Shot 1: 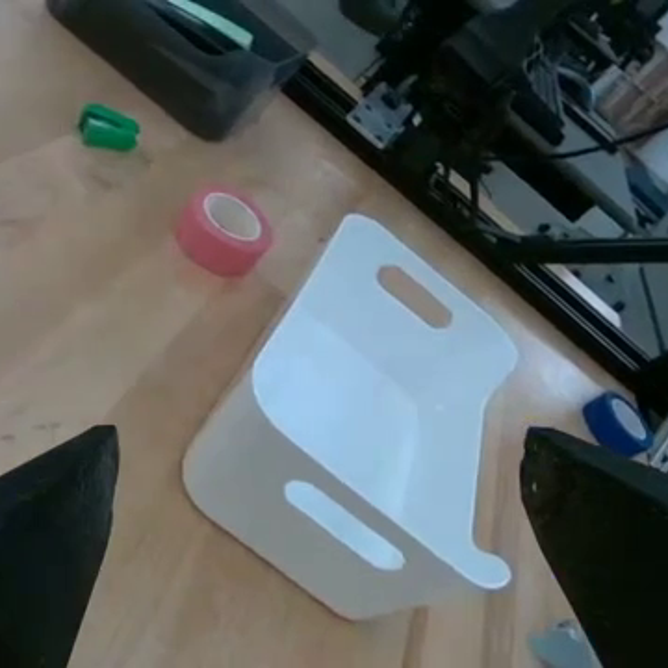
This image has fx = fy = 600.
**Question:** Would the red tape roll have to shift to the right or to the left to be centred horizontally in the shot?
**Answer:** right

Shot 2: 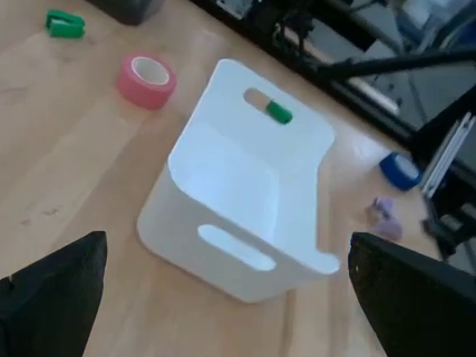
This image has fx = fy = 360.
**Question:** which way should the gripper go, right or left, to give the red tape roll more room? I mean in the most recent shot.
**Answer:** right

